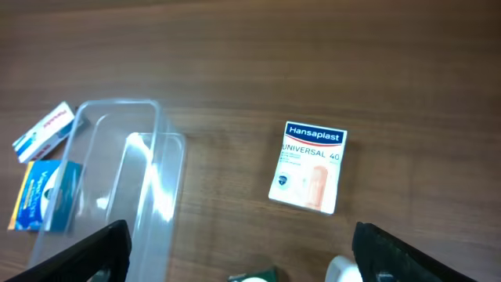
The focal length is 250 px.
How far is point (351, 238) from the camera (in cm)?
31.9
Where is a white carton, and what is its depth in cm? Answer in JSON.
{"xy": [303, 188], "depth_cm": 30.9}
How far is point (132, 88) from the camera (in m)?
0.47
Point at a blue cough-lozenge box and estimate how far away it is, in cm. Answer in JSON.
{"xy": [37, 190], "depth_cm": 39.9}
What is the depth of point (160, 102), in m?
0.44
